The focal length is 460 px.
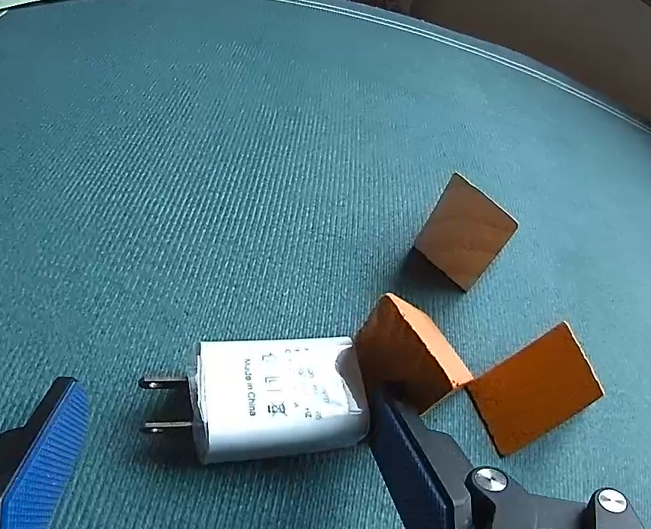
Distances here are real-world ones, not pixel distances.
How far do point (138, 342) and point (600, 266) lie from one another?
227 millimetres

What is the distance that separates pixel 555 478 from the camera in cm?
13.9

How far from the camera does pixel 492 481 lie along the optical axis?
3.06 inches

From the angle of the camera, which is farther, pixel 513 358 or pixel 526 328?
pixel 526 328

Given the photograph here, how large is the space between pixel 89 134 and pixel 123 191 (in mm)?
44

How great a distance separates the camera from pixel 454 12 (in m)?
0.58

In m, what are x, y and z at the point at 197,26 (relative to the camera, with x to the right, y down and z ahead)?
(-0.079, -0.160, 0.272)

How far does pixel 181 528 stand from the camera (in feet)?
0.33

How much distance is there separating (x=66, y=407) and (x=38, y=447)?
0.02 metres

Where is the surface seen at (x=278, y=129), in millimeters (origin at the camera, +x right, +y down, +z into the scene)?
(-21, -64, 215)

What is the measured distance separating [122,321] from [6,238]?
0.192 ft

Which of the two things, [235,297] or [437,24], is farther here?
[437,24]

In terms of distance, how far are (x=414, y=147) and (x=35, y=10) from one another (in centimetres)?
28.3

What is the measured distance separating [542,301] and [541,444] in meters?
0.07

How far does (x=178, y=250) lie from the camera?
0.514 ft

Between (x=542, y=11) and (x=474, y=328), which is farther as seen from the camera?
(x=542, y=11)

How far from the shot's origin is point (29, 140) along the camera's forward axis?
0.565ft

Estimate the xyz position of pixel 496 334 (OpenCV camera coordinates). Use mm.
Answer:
(68, 27, 172)

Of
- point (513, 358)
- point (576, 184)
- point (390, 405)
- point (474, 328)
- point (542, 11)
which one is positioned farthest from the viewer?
point (542, 11)

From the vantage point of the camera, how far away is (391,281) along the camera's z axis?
174 mm

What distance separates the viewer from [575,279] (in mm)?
207

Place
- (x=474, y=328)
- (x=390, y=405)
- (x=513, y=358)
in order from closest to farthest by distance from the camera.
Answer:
(x=390, y=405), (x=513, y=358), (x=474, y=328)

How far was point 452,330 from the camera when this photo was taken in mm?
167
